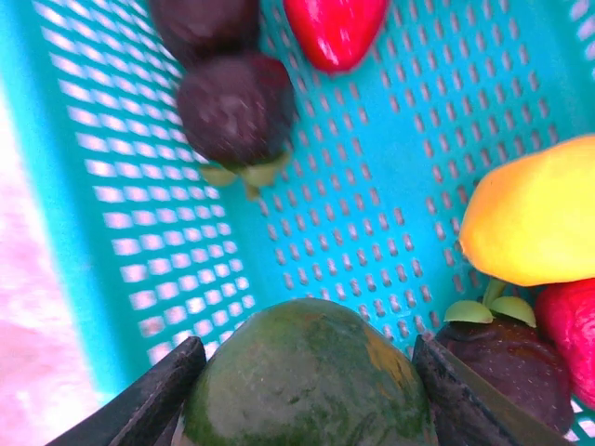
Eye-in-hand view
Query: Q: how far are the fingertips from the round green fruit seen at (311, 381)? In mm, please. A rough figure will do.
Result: 24
